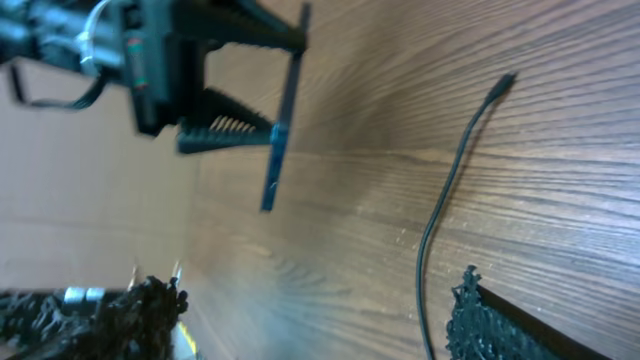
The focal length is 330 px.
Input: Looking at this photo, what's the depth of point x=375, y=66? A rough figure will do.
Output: 0.40 meters
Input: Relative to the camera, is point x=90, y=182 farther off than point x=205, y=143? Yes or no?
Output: yes
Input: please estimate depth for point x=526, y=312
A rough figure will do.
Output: 0.23 meters
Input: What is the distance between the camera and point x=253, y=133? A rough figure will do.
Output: 0.24 meters
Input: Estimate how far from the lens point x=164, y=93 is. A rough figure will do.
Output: 0.20 meters
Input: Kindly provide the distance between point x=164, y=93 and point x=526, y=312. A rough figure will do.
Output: 0.29 meters
